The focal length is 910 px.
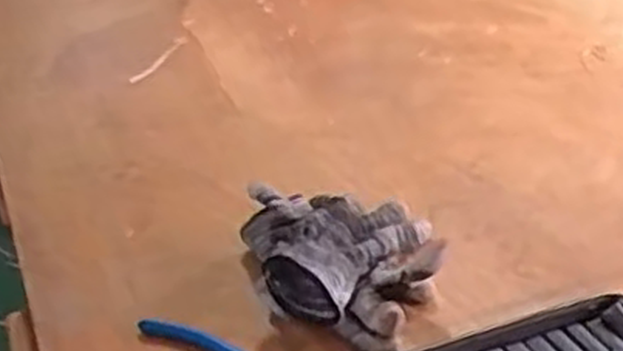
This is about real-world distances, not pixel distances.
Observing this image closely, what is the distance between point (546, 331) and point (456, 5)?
625 mm

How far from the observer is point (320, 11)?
116.0cm

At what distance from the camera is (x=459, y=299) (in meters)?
0.65

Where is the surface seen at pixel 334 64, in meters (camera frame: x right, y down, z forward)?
(0.026, -0.124, 1.015)

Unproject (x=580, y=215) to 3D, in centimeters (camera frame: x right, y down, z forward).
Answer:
(22.2, 3.3, 75.6)

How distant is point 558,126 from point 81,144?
45.3cm

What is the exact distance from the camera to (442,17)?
3.681 ft

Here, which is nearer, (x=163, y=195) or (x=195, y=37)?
(x=163, y=195)

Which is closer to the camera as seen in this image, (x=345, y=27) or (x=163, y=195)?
(x=163, y=195)

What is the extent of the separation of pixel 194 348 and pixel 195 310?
45mm

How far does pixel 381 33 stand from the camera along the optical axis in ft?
3.57

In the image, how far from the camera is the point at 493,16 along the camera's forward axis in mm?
1109

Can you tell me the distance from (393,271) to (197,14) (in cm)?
55.6

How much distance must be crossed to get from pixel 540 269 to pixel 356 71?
14.77 inches

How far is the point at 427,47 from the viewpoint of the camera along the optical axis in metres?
1.05

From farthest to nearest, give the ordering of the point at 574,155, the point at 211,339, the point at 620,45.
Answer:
the point at 620,45 → the point at 574,155 → the point at 211,339

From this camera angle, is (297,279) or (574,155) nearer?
(297,279)

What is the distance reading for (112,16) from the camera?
117.2cm

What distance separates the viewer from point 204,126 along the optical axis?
35.95 inches

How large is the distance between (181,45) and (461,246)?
48.8 centimetres

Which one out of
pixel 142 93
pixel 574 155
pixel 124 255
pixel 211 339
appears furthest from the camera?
pixel 142 93

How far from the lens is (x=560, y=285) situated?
678mm

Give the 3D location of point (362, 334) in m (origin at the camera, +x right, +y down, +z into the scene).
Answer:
(0.034, 0.107, 0.610)
